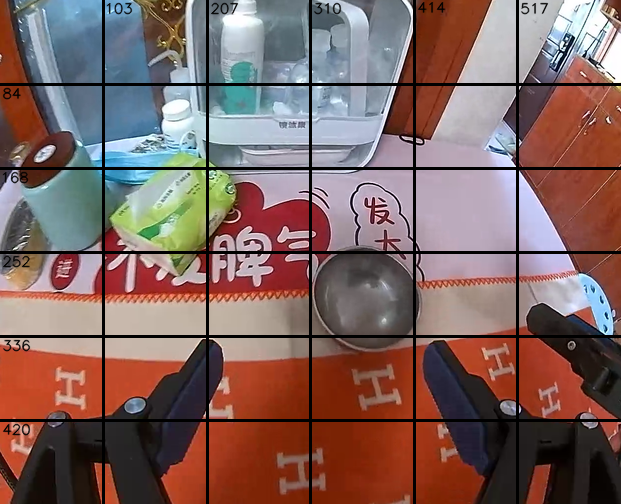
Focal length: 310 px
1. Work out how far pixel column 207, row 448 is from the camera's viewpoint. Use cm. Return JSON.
{"estimate_cm": 23.7}
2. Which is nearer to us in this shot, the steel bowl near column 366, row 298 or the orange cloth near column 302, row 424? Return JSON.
{"estimate": "orange cloth"}
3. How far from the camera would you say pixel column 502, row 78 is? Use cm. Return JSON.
{"estimate_cm": 43.0}
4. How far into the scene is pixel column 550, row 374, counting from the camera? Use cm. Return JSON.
{"estimate_cm": 31.0}
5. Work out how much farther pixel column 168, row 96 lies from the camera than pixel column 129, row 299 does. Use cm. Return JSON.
{"estimate_cm": 6.7}
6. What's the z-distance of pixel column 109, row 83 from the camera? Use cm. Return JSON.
{"estimate_cm": 38.1}
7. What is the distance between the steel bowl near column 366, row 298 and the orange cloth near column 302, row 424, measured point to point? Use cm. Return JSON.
{"estimate_cm": 14.5}
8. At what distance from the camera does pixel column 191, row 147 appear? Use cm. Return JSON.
{"estimate_cm": 38.3}
